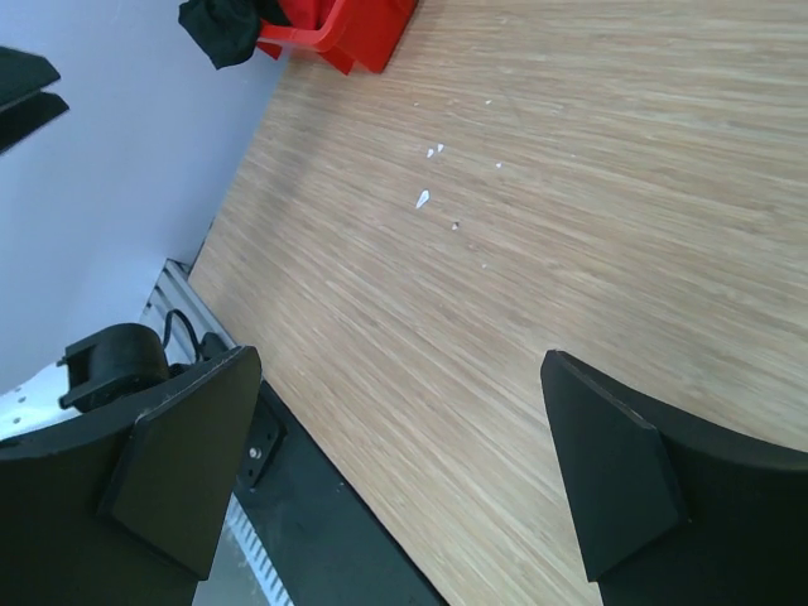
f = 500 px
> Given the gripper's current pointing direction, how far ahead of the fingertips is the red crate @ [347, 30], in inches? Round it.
15 inches in the pointing direction.
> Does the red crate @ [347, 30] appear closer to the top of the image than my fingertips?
Yes.
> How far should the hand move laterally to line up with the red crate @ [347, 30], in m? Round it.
About 0.05 meters to the left.
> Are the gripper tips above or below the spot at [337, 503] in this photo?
In the photo, the gripper tips are above the spot at [337, 503].
